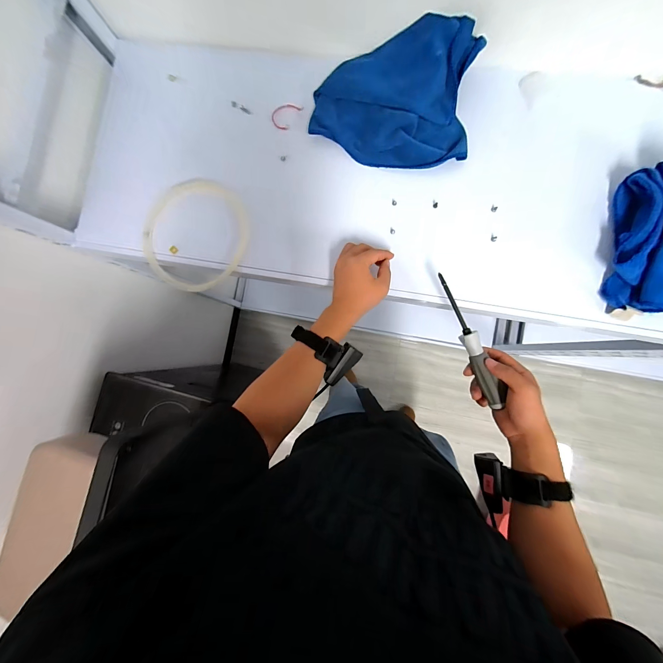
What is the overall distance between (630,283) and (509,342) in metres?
0.833

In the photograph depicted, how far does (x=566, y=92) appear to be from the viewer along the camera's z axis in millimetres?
467

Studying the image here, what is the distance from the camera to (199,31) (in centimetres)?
55.7

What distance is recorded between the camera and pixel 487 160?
1.538 ft

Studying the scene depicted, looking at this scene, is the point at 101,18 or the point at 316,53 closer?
the point at 101,18

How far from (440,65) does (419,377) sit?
111.0 cm

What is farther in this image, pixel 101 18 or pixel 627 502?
pixel 627 502

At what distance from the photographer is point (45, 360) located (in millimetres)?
550

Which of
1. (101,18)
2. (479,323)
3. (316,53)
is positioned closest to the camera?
(101,18)

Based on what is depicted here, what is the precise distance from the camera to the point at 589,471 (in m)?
1.353

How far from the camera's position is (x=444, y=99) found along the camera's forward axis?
1.452 feet

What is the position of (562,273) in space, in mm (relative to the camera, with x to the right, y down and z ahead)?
(362, -91, 457)

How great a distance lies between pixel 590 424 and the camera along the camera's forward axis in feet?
4.382

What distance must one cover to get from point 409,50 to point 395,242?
27.4 centimetres

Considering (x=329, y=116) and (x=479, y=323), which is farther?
(x=479, y=323)

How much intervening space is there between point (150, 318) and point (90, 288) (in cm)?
18.7

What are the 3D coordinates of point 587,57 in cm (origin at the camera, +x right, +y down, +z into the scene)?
(40.6, -43.3, 46.3)

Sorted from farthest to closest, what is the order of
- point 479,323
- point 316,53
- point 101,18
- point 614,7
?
point 479,323
point 316,53
point 101,18
point 614,7

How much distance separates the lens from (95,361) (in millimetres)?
666

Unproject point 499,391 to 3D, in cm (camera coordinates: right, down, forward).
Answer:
(23.3, 8.3, 40.5)

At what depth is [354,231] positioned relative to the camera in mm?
485

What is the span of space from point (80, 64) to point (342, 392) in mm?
861

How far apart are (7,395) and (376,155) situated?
0.739m
